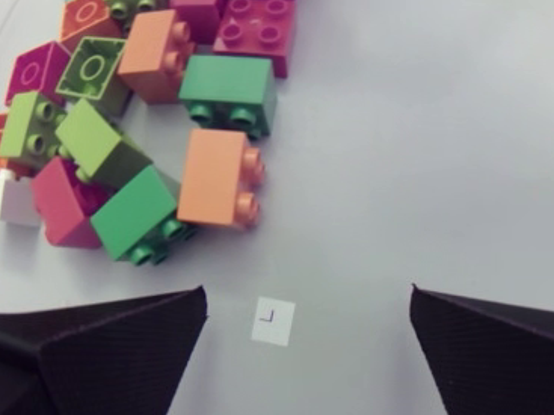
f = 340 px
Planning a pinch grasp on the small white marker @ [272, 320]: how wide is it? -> 1.6 centimeters
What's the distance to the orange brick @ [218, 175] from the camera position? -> 10.8 centimeters
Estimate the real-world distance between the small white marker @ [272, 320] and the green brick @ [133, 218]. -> 6.7 centimeters
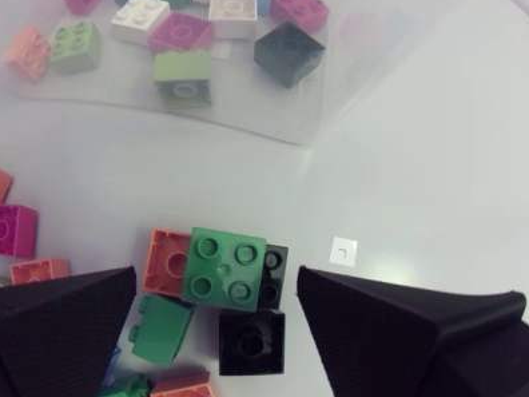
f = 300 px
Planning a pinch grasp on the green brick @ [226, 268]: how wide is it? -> 3.1 centimeters
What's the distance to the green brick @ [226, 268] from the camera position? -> 12.2 centimeters
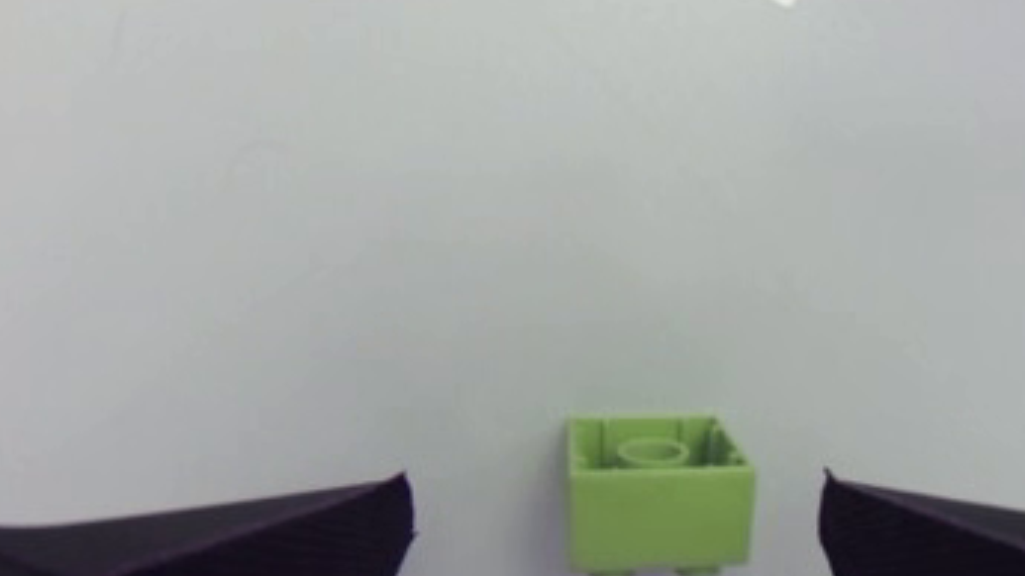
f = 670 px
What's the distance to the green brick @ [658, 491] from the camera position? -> 10.8 centimeters
